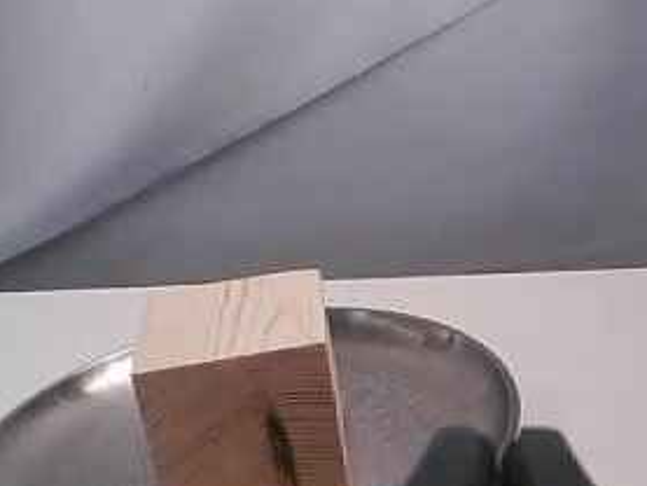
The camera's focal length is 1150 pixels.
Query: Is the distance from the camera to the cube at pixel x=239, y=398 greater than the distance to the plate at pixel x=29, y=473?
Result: no
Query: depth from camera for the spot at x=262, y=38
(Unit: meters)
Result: 0.826 m
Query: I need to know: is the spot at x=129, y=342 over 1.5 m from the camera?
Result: no
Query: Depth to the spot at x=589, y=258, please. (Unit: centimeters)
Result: 86.7 cm
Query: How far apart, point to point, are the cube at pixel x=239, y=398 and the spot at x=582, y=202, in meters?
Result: 0.433 m
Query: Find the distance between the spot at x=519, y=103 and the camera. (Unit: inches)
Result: 32.4 in
